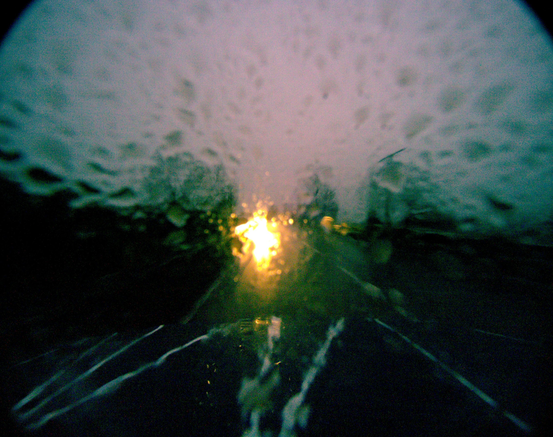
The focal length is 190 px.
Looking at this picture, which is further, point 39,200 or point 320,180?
point 320,180

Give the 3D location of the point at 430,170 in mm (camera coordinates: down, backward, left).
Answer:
(-8652, -33476, -26306)

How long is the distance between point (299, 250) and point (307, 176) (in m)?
55.6

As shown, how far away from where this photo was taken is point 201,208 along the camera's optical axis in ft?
97.8

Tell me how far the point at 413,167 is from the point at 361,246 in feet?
108

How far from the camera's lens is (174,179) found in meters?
32.2

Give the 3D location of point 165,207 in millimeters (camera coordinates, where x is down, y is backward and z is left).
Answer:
(-1959, -28977, 16747)

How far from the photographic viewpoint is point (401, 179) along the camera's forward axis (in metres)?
34.9

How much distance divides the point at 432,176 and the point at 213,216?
37802 millimetres

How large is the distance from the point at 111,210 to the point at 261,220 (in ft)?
78.5

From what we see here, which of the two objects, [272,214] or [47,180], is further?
[272,214]

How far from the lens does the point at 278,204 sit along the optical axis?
246ft

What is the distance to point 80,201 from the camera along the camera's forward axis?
923cm

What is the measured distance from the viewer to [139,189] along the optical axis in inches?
1077

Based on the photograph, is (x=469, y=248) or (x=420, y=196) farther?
(x=420, y=196)

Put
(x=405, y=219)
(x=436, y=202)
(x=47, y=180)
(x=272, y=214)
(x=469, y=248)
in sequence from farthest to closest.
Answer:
(x=272, y=214)
(x=47, y=180)
(x=405, y=219)
(x=436, y=202)
(x=469, y=248)

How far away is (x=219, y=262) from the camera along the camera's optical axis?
7.75m

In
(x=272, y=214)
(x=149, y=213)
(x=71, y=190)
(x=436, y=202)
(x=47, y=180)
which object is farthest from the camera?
(x=272, y=214)

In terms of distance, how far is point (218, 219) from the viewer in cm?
3043

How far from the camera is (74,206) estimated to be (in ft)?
27.9

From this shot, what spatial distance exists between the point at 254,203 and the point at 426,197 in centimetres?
4233

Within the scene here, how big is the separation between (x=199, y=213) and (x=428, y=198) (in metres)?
39.8

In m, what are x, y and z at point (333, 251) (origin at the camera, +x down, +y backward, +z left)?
(1.42, -8.86, -2.53)
